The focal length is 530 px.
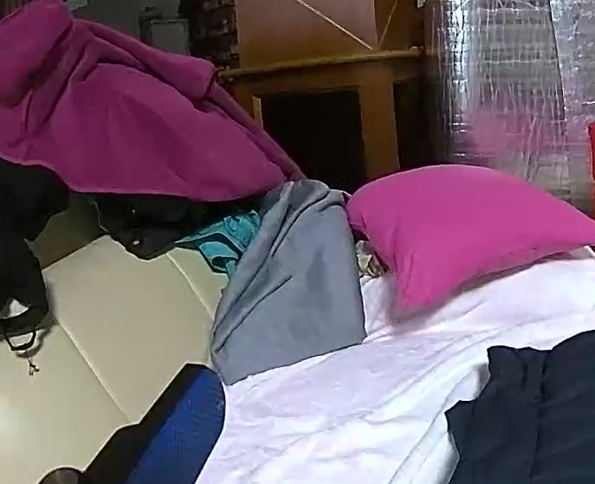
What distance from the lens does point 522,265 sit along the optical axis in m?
0.839

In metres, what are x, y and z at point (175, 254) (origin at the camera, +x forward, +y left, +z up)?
(0.877, 0.206, -0.021)

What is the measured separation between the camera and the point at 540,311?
0.815m

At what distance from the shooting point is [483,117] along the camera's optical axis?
1243 millimetres

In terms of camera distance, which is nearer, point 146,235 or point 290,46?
point 146,235

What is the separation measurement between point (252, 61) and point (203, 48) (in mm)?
4129

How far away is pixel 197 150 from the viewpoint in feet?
2.718

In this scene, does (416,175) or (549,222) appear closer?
(549,222)

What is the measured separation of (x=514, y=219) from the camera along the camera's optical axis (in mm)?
820

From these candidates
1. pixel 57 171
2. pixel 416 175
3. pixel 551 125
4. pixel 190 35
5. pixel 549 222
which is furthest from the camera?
pixel 190 35

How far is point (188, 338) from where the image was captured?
0.823 m

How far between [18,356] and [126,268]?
0.242 metres

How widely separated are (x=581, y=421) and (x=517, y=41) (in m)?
0.970

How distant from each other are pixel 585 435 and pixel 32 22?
0.892m

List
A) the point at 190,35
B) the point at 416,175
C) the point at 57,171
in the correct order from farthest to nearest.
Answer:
the point at 190,35 → the point at 416,175 → the point at 57,171

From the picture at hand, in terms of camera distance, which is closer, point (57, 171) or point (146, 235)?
point (57, 171)

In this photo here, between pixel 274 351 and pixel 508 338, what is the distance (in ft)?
1.193

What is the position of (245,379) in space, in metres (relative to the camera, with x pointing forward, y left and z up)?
(0.804, 0.086, -0.210)

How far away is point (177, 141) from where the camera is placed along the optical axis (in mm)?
807

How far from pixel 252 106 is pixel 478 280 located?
28.09 inches

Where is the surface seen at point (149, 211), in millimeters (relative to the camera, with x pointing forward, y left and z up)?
(822, 237, 45)

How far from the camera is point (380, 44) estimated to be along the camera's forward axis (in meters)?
1.125

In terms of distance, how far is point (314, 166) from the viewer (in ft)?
4.170
